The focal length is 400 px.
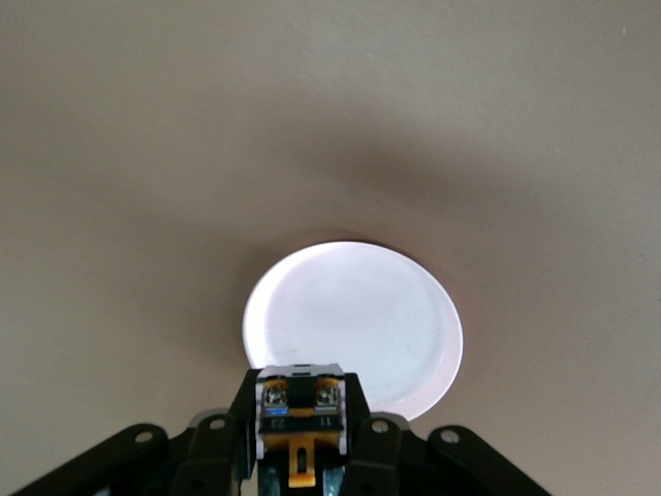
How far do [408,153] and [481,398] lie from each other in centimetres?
22.8

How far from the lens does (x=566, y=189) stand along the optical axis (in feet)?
0.944

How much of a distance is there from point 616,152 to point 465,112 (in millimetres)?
108

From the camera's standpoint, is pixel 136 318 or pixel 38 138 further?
pixel 136 318

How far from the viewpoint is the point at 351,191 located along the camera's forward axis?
310mm

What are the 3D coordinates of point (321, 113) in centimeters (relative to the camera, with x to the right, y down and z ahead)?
(-0.8, -10.0, 29.4)

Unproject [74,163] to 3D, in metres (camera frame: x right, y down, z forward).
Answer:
(-0.218, -0.073, 0.335)

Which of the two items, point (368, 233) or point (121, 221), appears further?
point (121, 221)

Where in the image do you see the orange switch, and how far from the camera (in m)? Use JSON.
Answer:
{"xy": [298, 420], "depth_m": 0.122}

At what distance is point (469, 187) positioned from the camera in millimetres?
297

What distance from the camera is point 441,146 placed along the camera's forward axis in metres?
0.290

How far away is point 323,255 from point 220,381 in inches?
6.94

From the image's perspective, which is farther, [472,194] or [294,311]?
[294,311]

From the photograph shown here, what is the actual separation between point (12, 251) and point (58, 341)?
0.327 feet

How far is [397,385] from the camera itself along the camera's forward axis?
1.182 ft

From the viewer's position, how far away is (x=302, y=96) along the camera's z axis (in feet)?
0.956

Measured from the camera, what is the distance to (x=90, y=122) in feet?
1.052

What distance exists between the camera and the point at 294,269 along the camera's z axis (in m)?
0.335
